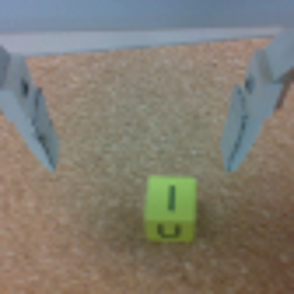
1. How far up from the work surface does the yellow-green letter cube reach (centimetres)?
3.6 cm
